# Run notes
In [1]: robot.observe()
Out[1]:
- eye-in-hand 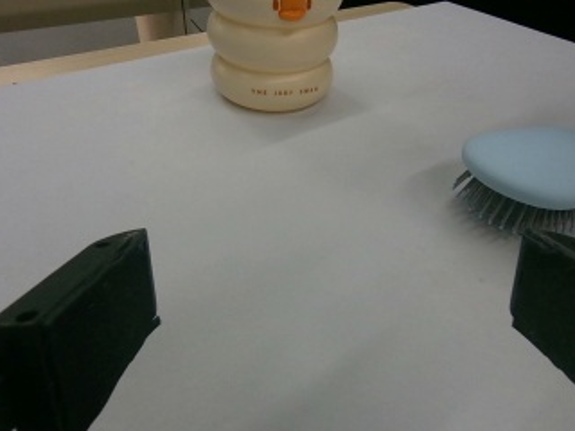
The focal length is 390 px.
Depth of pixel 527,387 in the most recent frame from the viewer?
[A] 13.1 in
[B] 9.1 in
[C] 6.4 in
C
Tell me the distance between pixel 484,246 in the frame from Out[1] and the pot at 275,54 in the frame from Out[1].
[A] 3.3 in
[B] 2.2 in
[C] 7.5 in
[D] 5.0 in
C
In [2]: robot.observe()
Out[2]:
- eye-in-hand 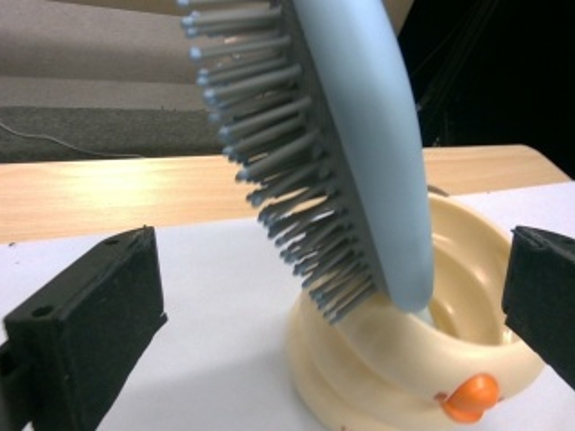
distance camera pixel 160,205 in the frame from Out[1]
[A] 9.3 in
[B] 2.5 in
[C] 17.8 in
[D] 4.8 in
A
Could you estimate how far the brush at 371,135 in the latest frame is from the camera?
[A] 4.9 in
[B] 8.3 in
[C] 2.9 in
C
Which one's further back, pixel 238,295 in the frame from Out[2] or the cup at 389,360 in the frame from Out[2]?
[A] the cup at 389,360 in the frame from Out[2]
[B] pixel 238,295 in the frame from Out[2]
B
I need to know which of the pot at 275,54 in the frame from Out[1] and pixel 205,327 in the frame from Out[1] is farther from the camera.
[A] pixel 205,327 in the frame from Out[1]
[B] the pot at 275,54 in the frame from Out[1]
B
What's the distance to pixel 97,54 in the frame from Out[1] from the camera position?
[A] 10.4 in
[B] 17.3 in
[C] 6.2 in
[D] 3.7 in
B
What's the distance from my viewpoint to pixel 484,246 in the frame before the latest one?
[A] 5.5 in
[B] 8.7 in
B
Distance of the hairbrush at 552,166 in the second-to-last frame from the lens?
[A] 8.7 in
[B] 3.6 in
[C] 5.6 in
A
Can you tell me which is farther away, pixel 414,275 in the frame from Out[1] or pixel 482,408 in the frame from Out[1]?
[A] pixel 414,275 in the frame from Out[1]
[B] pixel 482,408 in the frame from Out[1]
A
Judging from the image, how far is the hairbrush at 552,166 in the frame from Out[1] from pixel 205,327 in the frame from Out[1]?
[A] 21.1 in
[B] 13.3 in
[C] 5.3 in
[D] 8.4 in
D
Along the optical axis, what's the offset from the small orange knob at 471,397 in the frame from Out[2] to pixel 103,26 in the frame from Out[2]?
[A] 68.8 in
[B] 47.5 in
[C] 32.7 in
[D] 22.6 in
A
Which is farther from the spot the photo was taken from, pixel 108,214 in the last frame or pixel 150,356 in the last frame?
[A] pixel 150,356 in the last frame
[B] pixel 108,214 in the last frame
B
